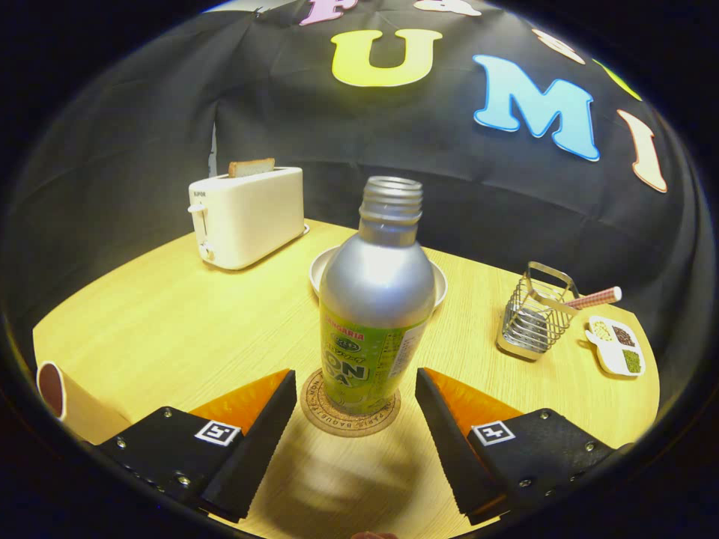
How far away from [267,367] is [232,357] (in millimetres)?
43

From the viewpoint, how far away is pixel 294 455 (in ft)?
0.443

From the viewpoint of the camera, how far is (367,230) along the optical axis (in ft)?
0.335

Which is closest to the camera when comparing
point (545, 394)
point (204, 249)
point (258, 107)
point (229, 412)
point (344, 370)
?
point (229, 412)

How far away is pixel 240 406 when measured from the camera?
0.284 ft

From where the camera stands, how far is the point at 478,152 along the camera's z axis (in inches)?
17.26

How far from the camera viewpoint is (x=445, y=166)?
0.492 meters

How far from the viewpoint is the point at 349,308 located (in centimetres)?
10.1

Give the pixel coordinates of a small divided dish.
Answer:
[614,344]

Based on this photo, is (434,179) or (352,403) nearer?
(352,403)

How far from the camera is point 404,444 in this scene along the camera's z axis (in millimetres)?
148

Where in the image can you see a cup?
(69,400)

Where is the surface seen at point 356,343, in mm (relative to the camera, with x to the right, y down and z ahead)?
(-1, 40, 109)

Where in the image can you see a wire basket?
(538,314)

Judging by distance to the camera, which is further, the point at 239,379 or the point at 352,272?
the point at 239,379

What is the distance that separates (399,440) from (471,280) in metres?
0.318

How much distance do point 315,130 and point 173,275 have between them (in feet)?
1.846

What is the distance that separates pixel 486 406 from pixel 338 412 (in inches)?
5.34

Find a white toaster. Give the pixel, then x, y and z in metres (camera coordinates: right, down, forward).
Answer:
(247, 215), at (-0.186, -0.104, 0.371)

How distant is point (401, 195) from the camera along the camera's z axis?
0.300ft

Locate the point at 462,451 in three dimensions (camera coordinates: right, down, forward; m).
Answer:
(0.037, 0.074, 0.057)

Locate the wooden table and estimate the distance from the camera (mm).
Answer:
(187, 322), 257 mm

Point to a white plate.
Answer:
(326, 266)
